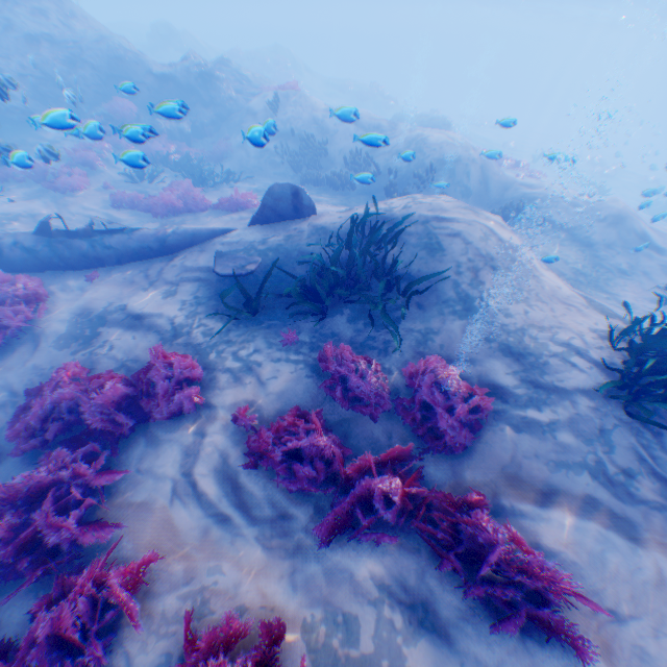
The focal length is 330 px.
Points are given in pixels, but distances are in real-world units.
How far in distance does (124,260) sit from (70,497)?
22.1 feet

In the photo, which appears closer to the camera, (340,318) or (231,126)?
(340,318)

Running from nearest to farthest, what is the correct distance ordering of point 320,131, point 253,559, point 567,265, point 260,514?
point 253,559 → point 260,514 → point 567,265 → point 320,131

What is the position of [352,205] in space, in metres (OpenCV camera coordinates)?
(0.74, -4.90, 12.81)

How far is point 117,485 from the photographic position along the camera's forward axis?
4449 millimetres

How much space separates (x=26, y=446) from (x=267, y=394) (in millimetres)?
3681

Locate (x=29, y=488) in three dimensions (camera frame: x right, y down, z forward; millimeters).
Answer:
(-3754, 1912, 4121)

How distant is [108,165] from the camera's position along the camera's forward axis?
1473cm

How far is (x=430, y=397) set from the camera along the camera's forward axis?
4871 mm

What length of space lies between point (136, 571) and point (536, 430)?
205 inches

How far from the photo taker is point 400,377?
5445 mm

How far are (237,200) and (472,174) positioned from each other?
9479 mm

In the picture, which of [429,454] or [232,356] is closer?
[429,454]

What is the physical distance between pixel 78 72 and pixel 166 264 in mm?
15484

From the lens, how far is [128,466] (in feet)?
15.1

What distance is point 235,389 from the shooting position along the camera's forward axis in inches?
208

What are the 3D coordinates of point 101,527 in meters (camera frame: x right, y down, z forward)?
(-2.69, 2.26, 3.87)

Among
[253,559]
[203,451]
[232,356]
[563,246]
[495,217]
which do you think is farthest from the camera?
[563,246]

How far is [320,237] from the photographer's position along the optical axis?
308 inches

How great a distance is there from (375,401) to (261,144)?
584 centimetres

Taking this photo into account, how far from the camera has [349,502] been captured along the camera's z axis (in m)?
3.95

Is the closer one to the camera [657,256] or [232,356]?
[232,356]

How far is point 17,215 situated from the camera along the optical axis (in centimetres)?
1115
